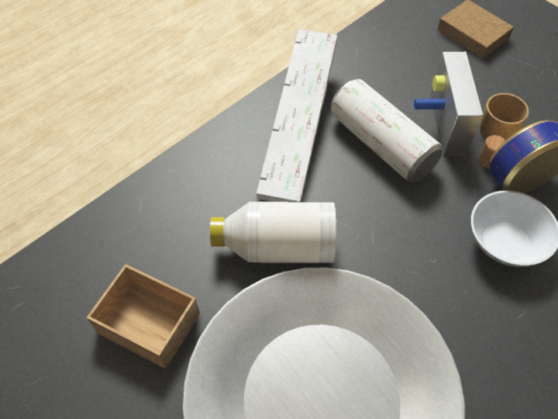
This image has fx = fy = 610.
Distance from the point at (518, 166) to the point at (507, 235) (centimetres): 8
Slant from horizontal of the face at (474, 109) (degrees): 0
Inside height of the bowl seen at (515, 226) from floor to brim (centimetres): 3
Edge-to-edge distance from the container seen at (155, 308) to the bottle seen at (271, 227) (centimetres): 6
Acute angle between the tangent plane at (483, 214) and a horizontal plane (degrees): 54
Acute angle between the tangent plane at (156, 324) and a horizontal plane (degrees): 0
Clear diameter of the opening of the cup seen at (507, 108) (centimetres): 4
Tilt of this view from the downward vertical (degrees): 33
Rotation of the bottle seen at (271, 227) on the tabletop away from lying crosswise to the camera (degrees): 0
